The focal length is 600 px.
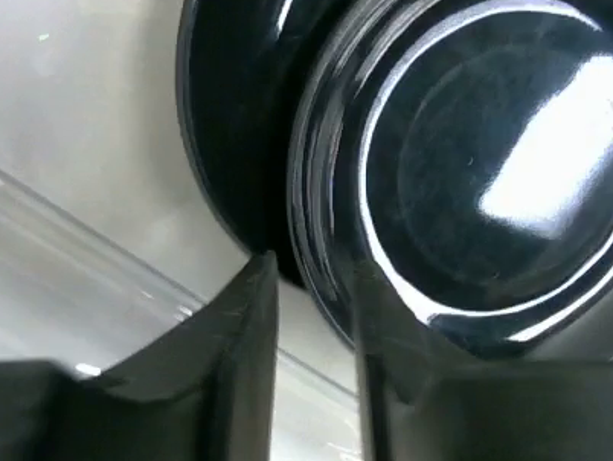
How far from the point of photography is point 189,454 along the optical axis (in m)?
0.07

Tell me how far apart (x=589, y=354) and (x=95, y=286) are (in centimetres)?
16.7

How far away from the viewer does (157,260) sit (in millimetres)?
201

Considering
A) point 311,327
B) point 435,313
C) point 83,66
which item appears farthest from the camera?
point 311,327

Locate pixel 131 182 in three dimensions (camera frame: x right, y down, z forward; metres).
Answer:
(-0.054, -0.015, 0.188)

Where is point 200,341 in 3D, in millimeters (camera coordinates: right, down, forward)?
(-16, 17, 93)

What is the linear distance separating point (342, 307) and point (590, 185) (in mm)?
93

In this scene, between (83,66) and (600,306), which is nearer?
(83,66)

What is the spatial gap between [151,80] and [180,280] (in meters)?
0.07

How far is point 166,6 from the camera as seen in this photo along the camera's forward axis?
0.560 ft

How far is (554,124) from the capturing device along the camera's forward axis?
183 mm

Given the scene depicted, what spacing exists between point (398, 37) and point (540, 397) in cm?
14.3

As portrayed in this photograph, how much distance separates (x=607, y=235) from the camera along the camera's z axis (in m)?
0.20

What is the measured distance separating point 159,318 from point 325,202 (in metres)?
0.08

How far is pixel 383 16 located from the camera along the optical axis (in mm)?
155

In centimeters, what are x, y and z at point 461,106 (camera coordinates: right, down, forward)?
(4.7, -3.7, 17.5)

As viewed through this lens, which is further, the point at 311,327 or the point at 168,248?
the point at 311,327

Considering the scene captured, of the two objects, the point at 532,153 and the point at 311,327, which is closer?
the point at 532,153

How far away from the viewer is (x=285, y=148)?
7.02 inches

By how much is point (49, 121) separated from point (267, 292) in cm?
9.0

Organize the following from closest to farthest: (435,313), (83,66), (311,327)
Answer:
1. (83,66)
2. (435,313)
3. (311,327)

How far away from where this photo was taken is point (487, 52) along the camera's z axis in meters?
0.17

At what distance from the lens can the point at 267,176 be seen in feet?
0.58
